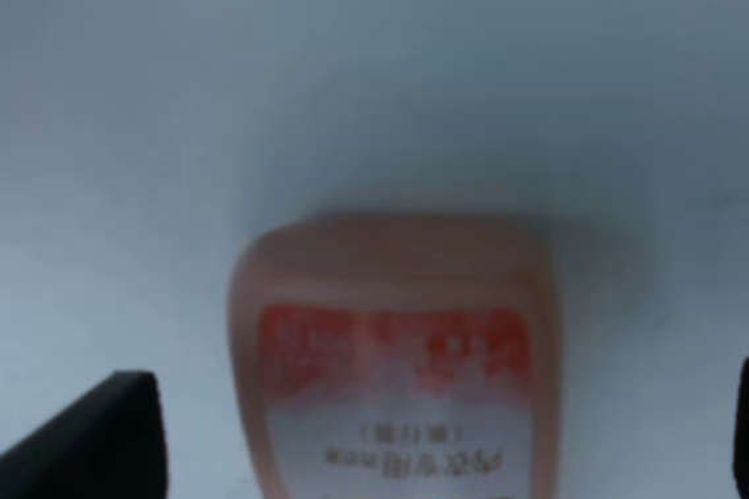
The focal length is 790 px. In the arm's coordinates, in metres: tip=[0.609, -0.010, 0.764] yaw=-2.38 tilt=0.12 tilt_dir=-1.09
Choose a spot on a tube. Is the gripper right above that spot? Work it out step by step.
Tube: at (397, 358)
Going straight down, the gripper lands at: (451, 407)
Offset right in the picture ~ -0.007 m
Offset up in the picture ~ 0.008 m
Picture right, in the arm's axes = (cos(yaw), sin(yaw)) = (cos(-2.38), sin(-2.38)) = (-0.724, -0.690)
Picture up, in the arm's axes = (-sin(yaw), cos(yaw)) = (0.690, -0.724)
Move = offset right * picture right + offset up * picture up = -0.007 * (-0.724, -0.690) + 0.008 * (0.690, -0.724) = (0.011, -0.001) m
New position = tip + move = (0.609, -0.010) + (0.011, -0.001) = (0.620, -0.011) m
Length of the move = sqrt(0.011**2 + (-0.001)**2) = 0.011 m
Lined up (within 0.02 m)? 0.011 < 0.02, so yes
